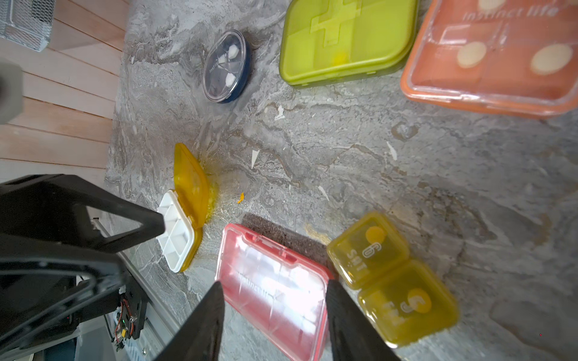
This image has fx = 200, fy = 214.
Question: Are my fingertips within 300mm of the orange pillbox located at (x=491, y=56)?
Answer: yes

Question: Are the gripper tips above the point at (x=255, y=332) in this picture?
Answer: yes

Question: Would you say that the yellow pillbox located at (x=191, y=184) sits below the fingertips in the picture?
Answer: no

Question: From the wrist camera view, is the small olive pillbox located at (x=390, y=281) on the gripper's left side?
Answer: no

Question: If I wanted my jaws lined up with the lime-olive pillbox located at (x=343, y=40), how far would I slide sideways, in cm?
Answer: right 4.5cm

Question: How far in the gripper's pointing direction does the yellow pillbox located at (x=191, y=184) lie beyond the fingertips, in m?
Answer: about 0.168m

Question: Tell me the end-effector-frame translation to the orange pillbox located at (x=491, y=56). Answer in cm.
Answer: right 10.3cm, then up 9.3cm, then forward 5.0cm

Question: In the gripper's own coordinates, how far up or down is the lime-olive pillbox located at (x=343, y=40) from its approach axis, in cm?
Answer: up 10.5cm

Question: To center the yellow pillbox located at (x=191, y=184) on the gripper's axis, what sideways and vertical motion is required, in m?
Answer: left 0.114m, then down 0.036m

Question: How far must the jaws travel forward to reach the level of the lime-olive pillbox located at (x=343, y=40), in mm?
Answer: about 103mm

